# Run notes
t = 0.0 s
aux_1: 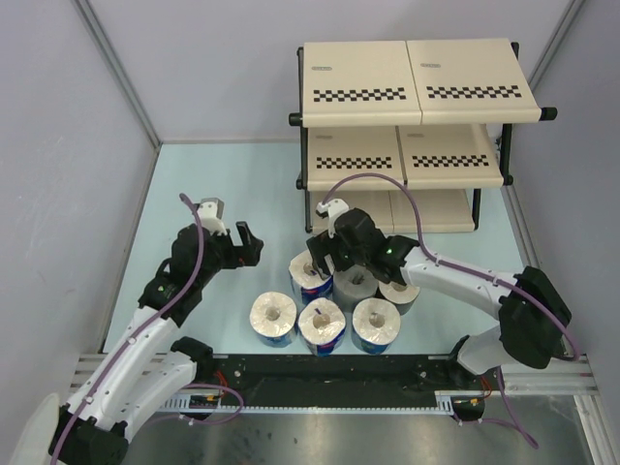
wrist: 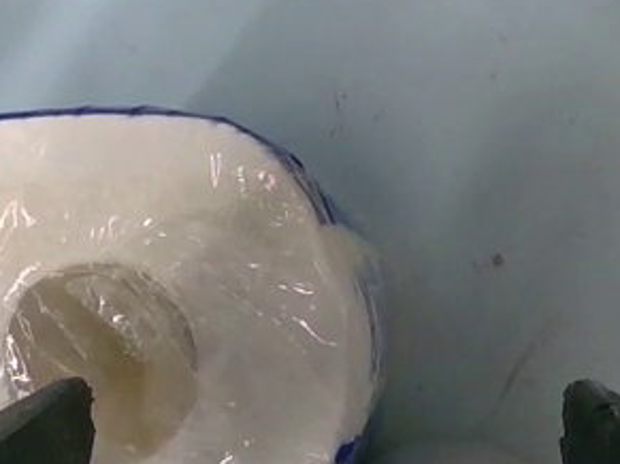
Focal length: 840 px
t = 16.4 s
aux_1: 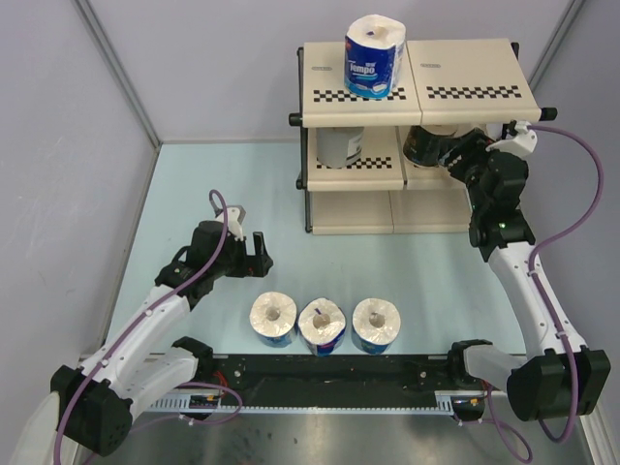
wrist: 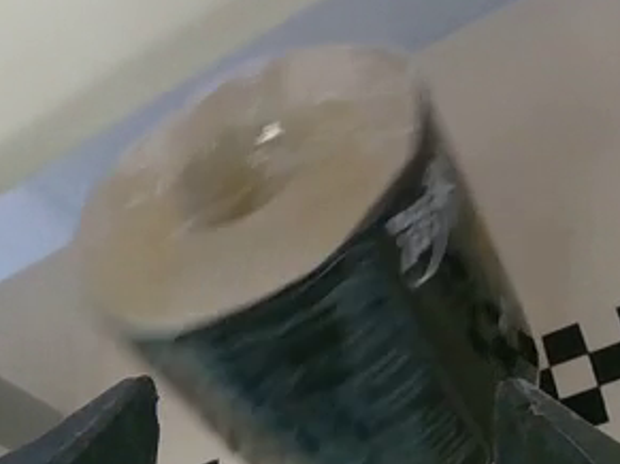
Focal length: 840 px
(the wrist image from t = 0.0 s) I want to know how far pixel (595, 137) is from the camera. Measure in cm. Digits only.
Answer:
25.3
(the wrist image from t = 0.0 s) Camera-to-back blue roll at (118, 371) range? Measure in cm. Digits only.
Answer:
16.1
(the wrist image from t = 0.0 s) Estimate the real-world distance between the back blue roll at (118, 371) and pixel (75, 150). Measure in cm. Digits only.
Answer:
4.3
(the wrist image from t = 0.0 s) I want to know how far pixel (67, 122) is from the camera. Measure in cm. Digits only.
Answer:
16.3
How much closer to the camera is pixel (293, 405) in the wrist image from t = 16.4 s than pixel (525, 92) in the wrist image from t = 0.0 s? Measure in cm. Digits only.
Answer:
5.4
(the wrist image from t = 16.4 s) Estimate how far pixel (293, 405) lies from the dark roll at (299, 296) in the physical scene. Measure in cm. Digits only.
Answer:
3.4
